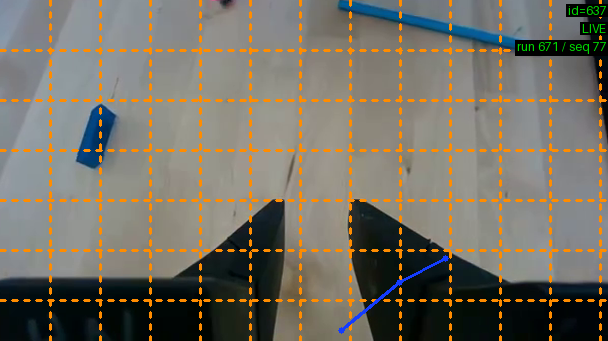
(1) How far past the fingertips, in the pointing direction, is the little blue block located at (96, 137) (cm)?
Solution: approx. 15.3 cm
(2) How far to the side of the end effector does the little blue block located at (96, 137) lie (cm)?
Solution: left 16.2 cm
